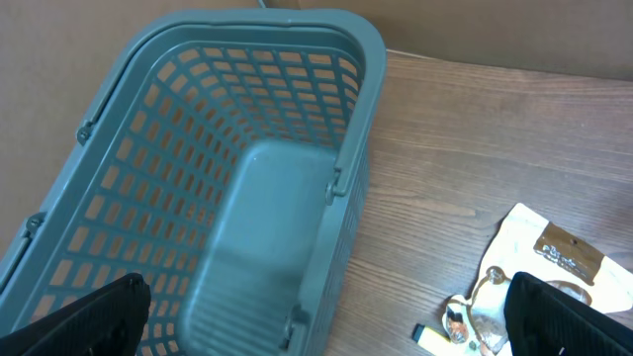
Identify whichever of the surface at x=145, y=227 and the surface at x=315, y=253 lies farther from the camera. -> the surface at x=145, y=227
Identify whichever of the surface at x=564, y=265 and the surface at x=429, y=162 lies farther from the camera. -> the surface at x=429, y=162
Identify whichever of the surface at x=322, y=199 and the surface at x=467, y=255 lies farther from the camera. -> the surface at x=322, y=199
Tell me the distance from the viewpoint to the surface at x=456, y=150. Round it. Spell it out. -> twenty inches
